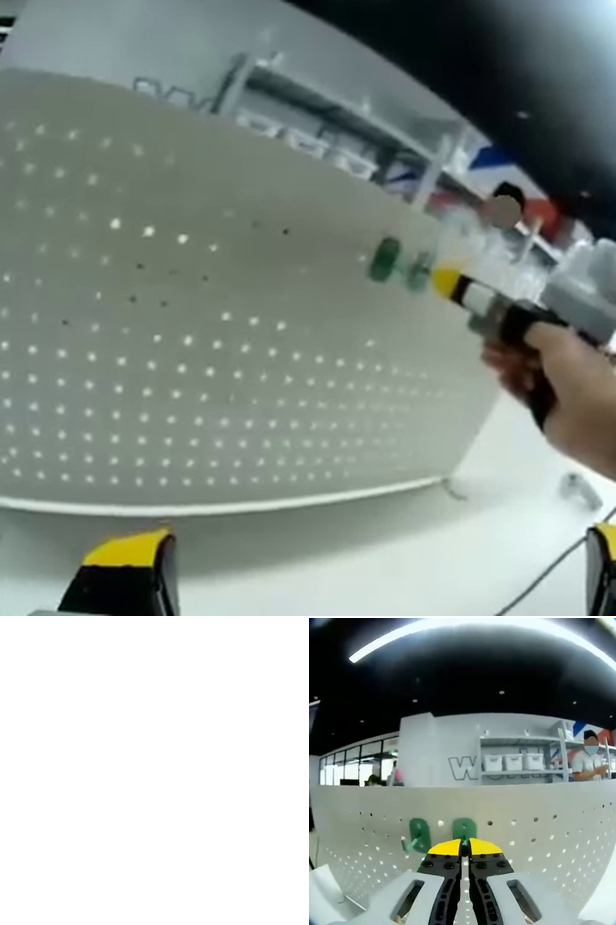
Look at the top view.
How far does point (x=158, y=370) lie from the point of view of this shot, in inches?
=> 11.6
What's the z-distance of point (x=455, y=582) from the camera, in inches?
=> 13.9
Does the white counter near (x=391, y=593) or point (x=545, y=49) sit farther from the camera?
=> point (x=545, y=49)
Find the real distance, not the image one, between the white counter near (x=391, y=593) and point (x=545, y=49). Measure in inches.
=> 119.5
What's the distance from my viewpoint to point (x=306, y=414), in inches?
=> 15.1
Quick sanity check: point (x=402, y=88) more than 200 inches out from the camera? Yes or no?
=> No.
